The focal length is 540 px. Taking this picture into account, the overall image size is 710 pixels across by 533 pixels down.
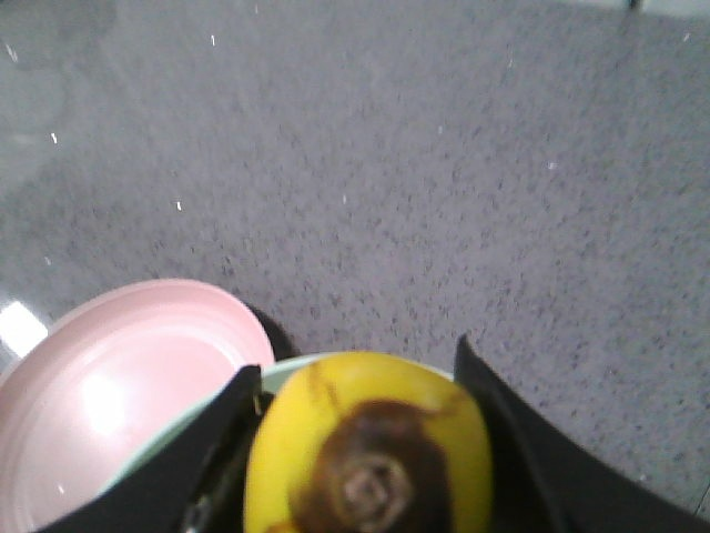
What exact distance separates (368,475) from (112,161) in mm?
513

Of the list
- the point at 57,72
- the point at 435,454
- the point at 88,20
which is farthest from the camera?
the point at 88,20

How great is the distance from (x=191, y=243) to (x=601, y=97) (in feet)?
1.084

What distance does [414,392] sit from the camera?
0.288ft

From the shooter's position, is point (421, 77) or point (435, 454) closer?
point (435, 454)

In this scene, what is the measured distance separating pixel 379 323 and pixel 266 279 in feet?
0.304

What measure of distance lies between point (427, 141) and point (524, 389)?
214mm

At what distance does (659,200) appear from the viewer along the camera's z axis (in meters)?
0.345

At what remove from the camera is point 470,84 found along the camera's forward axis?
45.9 centimetres

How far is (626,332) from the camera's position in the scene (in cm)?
29.8

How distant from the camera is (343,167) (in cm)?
43.6

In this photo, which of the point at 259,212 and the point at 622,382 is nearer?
the point at 622,382

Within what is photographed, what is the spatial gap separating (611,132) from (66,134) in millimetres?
512

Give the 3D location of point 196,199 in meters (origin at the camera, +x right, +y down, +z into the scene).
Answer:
(-0.129, -0.045, 0.456)

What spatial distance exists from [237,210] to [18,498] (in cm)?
23.5

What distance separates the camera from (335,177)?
0.431m

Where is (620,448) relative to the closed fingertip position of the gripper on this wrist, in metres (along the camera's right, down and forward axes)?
(0.126, 0.061, 0.147)

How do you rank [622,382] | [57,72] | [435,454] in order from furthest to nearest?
[57,72] > [622,382] > [435,454]

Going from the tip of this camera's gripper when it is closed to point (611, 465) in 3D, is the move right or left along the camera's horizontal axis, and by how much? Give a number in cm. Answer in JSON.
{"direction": "right", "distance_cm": 12.0}

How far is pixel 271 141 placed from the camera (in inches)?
18.89

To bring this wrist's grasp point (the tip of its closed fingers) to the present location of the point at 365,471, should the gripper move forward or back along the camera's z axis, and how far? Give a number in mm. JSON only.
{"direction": "back", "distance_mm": 40}

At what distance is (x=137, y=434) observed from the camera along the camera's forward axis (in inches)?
13.03

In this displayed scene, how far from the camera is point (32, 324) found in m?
0.416

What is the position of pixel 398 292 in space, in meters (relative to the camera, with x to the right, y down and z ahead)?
(0.030, 0.025, 0.349)

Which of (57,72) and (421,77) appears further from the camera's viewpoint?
(57,72)

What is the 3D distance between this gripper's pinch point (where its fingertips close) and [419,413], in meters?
0.034

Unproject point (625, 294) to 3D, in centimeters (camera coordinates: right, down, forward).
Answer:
(15.5, 2.3, 31.1)
